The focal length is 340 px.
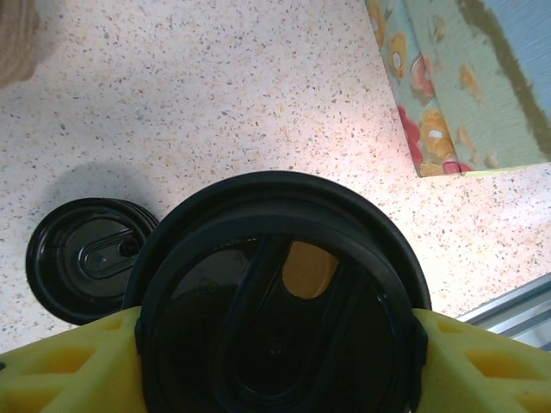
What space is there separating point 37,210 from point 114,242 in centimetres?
9.1

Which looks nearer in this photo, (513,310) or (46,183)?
(46,183)

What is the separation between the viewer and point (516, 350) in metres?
0.07

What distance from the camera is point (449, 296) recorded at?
31.1cm

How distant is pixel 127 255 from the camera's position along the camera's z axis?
24.9cm

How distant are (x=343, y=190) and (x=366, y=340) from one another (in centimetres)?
3.8

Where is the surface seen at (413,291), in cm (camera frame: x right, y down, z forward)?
(3.8, 2.3, 9.1)

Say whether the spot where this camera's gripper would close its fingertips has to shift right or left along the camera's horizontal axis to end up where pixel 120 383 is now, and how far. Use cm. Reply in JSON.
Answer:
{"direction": "left", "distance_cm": 3.4}

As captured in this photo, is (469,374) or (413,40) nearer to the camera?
(469,374)

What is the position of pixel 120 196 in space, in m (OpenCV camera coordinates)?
(-0.132, -0.008, 0.286)

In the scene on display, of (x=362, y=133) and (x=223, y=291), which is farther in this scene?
(x=362, y=133)

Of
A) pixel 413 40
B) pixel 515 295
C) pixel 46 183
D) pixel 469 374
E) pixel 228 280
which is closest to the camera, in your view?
pixel 469 374

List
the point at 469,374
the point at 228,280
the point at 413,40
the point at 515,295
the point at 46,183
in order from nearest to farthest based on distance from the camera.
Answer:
the point at 469,374 → the point at 228,280 → the point at 413,40 → the point at 46,183 → the point at 515,295

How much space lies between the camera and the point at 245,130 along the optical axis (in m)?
0.29

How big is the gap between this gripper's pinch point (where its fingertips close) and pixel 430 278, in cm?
26.1

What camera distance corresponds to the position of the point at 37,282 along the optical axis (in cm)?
22.8

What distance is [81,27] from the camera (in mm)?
279

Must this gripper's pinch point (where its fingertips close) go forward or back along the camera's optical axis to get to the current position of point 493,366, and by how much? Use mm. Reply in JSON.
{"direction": "back", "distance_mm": 25}

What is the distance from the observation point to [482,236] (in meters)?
0.31

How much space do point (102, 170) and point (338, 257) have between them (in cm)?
26.5

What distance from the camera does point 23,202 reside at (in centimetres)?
28.0

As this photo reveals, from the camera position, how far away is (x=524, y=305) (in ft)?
1.04

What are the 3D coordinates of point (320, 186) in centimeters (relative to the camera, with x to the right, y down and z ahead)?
(1.2, -0.5, 8.9)

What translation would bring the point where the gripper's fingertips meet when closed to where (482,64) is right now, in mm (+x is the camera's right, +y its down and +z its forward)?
(113, -112, 91)

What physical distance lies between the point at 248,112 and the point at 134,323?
0.783ft

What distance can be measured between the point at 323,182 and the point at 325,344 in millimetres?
41

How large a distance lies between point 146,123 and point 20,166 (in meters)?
0.11
